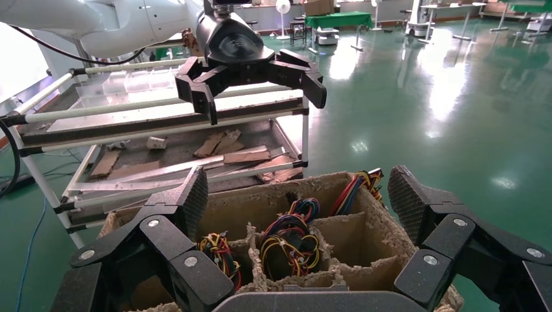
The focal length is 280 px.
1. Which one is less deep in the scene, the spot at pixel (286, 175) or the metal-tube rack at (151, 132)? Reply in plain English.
The metal-tube rack at (151, 132), by the look of it.
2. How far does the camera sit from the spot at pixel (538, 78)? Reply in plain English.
346 cm from the camera.
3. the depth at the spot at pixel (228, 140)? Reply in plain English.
That's 162 cm.
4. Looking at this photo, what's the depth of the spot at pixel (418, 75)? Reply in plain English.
Around 375 cm.
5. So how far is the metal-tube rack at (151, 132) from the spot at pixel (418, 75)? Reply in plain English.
It comes to 370 cm.
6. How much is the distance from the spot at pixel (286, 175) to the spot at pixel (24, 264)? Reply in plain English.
Roughly 141 cm.
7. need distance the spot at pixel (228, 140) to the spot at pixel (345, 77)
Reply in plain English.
270 cm
